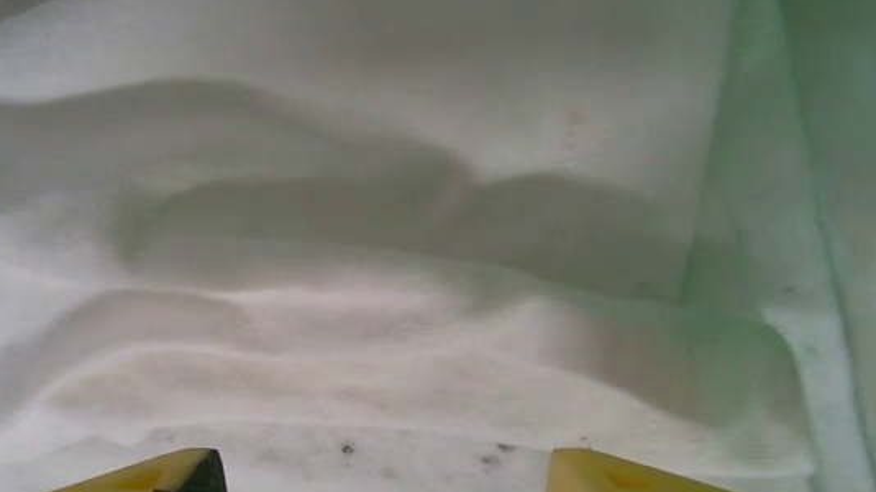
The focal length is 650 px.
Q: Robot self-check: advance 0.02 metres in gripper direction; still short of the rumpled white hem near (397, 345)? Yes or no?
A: Yes.
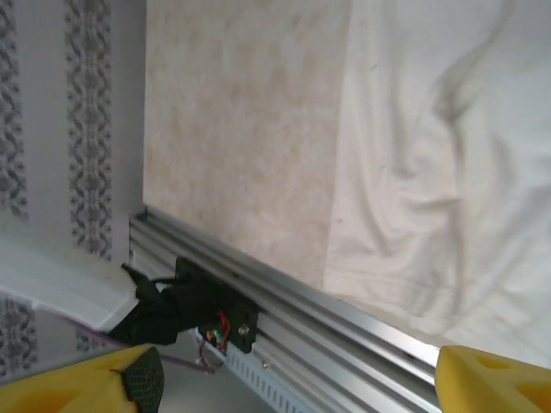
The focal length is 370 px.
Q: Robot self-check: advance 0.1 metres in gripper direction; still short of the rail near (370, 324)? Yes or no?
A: Yes.
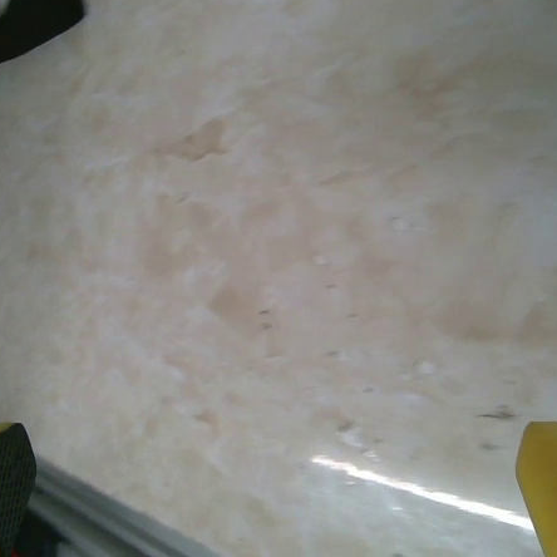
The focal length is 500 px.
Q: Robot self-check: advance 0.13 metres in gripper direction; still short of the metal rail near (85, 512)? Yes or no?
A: Yes.
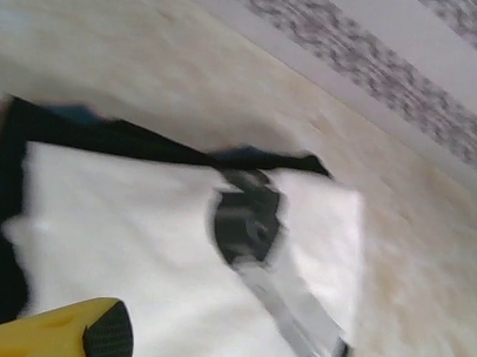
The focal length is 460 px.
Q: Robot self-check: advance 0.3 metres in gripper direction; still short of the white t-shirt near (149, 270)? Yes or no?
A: No.
